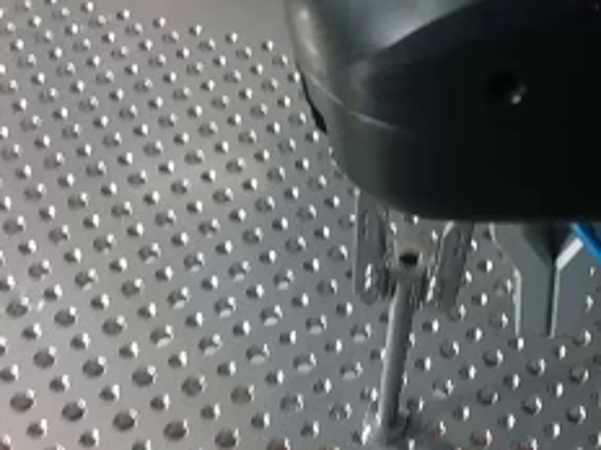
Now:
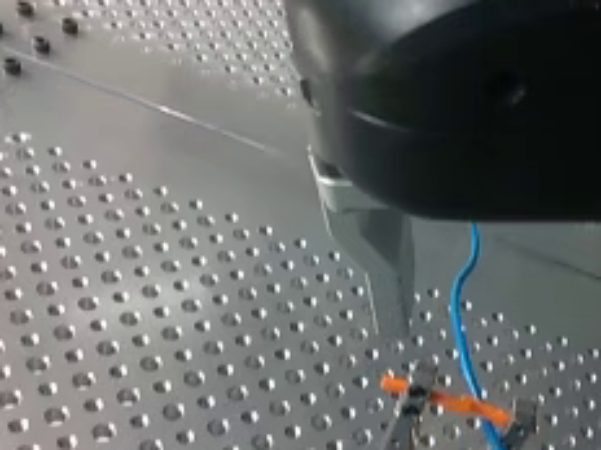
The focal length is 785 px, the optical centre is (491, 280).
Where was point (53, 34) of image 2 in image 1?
out of view
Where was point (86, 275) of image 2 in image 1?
[104, 115]
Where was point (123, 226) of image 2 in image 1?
[128, 62]
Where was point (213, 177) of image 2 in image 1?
out of view
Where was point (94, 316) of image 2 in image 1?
[120, 153]
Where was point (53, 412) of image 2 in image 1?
[101, 244]
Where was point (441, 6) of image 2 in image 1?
moved
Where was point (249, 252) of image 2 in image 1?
[255, 70]
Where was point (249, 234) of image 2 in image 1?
[252, 51]
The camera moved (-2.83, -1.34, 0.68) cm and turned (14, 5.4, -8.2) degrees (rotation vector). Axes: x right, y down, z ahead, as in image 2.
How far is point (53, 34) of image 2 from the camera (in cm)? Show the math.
Same point in image 1: out of view, so can't triangulate
Depth ≈ 50.3 cm
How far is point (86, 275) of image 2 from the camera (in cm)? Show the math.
Same point in image 1: (104, 115)
Lens distortion: small
Corrected for the turn = (104, 115) rotated by (-14, -5.4, 8.2) degrees = (36, 246)
Disparity in x = 36 - 86 = -50 px
Pixels from centre = 36 - 491 = -455 px
Depth = (focal length × move right - pixels from centre × move ahead) / disparity = (785 × (-2.83) - (-455) × 0.68) / (-50) = (-2221.55 - (-309.4)) / (-50) = -1912.15 / (-50) = 38.2 cm
